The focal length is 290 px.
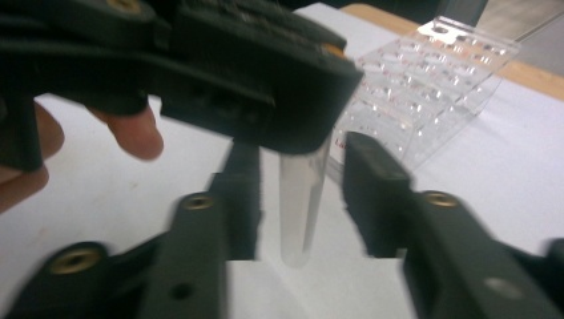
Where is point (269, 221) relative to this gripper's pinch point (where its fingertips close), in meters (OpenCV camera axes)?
(-0.018, 0.039, 0.099)

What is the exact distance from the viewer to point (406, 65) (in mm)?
225

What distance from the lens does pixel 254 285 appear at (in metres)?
0.182

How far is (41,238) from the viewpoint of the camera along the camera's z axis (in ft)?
0.663

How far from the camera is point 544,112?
0.293 m

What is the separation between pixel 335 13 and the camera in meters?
0.463

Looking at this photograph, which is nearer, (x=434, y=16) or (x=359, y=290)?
(x=359, y=290)

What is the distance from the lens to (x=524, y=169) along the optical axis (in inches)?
9.56

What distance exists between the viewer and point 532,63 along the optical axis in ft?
5.520

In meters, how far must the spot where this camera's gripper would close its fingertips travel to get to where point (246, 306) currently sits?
0.106

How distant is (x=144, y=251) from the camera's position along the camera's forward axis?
0.206 ft

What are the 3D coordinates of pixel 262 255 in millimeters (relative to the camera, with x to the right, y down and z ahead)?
(-13, 65, 194)

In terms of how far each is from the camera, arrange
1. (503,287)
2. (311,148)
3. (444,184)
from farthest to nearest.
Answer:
(444,184)
(311,148)
(503,287)

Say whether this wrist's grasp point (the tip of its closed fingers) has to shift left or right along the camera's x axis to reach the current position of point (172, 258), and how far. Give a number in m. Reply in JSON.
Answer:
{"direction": "left", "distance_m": 0.028}

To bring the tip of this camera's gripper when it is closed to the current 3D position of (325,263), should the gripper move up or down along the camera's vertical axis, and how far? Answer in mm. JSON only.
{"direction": "down", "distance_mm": 62}

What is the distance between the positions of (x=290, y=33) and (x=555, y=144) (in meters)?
0.314

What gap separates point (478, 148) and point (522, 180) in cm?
4.2

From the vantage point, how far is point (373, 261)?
0.628 feet

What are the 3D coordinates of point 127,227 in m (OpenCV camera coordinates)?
(-0.112, 0.050, 0.208)

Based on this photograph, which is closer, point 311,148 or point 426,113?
point 311,148

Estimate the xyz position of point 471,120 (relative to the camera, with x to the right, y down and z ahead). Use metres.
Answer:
(0.188, -0.039, 0.285)

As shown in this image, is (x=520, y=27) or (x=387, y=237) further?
(x=520, y=27)

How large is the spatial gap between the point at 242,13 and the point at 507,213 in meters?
0.242

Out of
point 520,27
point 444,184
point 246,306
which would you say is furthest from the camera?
point 520,27

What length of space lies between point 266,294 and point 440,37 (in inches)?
10.08

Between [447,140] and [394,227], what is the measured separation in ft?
0.746

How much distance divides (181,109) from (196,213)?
0.074ft
